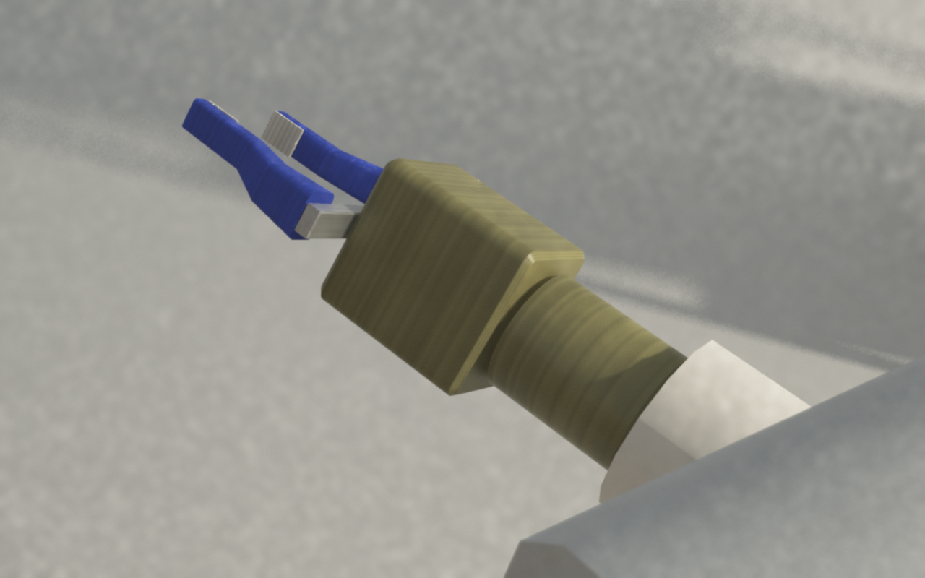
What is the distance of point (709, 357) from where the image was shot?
37.9 centimetres

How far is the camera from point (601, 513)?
0.662ft

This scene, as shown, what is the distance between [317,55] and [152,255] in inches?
10.10

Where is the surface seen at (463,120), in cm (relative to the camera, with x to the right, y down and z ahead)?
(0.1, -13.0, 98.6)

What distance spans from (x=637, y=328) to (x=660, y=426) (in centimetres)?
4.1

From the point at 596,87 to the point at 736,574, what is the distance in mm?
869

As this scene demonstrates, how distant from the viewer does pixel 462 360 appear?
0.401m

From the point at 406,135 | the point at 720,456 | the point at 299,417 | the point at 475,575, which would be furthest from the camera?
the point at 406,135

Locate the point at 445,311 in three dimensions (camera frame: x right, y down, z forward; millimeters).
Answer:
(-5, 7, 403)

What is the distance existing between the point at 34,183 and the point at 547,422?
24.95 inches

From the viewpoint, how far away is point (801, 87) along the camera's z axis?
1.025 meters

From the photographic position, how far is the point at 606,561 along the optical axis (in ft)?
0.600

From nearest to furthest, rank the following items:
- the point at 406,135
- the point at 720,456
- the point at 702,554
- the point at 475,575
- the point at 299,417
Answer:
1. the point at 702,554
2. the point at 720,456
3. the point at 475,575
4. the point at 299,417
5. the point at 406,135

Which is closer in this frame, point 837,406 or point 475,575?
point 837,406

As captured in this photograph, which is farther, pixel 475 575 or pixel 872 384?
pixel 475 575

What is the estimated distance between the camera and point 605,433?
0.384 m

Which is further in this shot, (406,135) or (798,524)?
(406,135)

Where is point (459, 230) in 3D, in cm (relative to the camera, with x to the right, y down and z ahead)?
(-0.1, -1.8, 40.0)

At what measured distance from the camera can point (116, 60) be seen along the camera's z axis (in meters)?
1.033

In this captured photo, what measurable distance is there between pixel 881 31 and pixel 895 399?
0.950 metres

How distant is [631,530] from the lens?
0.188m

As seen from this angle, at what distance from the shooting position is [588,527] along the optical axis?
0.639ft

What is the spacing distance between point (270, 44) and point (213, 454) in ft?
1.384
